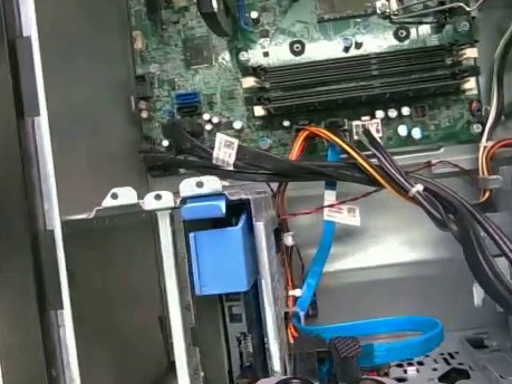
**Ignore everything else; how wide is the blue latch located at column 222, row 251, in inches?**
1.1 inches

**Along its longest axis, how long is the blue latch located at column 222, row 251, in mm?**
Approximately 40 millimeters.

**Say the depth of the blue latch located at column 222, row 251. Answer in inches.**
That's 7.0 inches.

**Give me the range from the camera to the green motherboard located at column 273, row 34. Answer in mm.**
Roughly 317 millimeters from the viewpoint.

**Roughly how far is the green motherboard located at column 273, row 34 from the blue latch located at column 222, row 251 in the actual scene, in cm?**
Somewhere around 19.4 centimeters.

